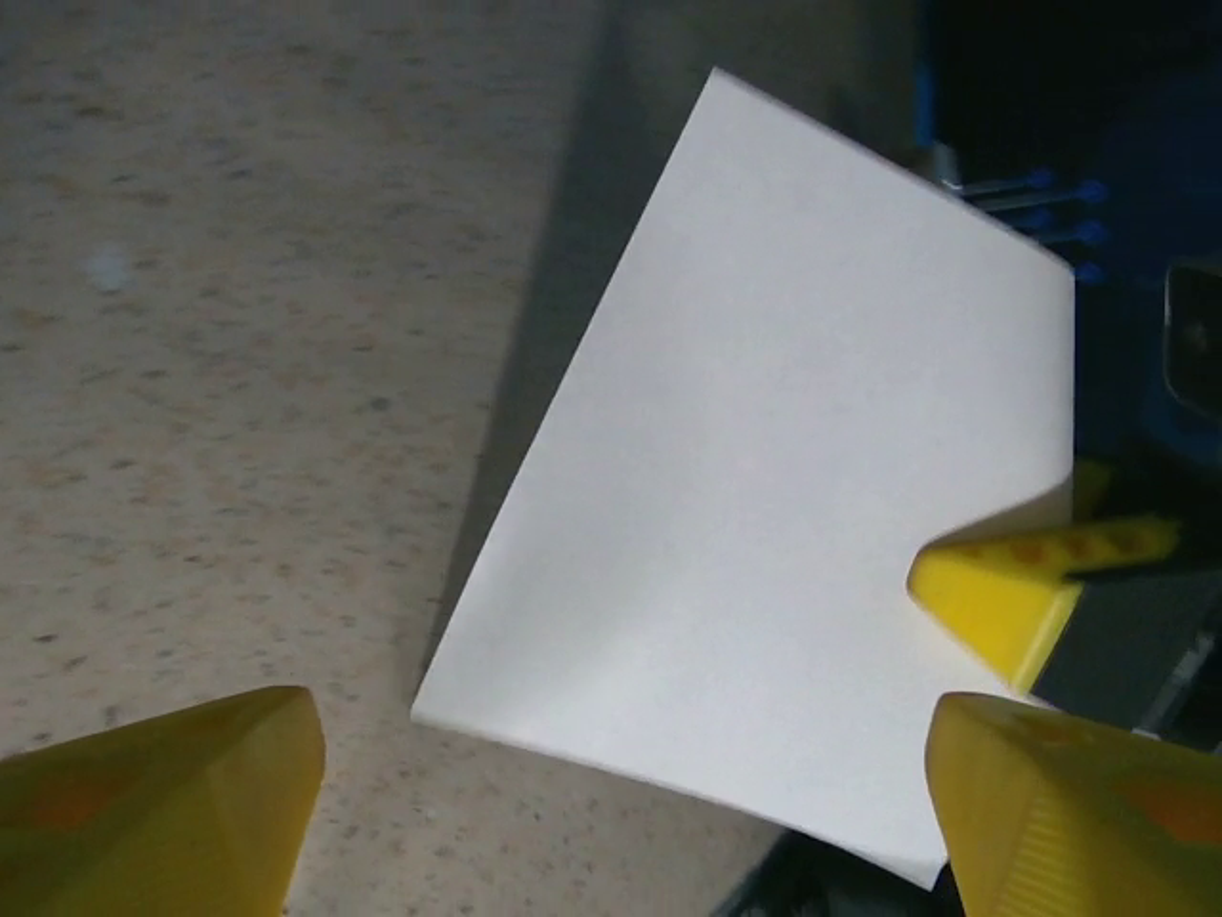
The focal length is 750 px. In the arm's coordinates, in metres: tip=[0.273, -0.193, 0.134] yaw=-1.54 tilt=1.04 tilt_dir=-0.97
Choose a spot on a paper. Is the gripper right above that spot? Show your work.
Paper: at (821, 377)
Spot straight below the gripper: (165, 611)
Gap right in the image ~ 0.109 m
Gap up in the image ~ 0.056 m
Image right, in the arm's axes = (cos(yaw), sin(yaw)) = (cos(-1.54), sin(-1.54)) = (0.031, -1.000)
Image up, in the arm's axes = (-sin(yaw), cos(yaw)) = (1.000, 0.031)
Move = gap right * image right + gap up * image up = 0.109 * (0.031, -1.000) + 0.056 * (1.000, 0.031) = (0.059, -0.107) m
New position = tip + move = (0.273, -0.193) + (0.059, -0.107) = (0.332, -0.300) m
Distance to move = sqrt(0.059**2 + (-0.107)**2) = 0.122 m
Lined up (within 0.02 m)? 0.122 >= 0.02, so no
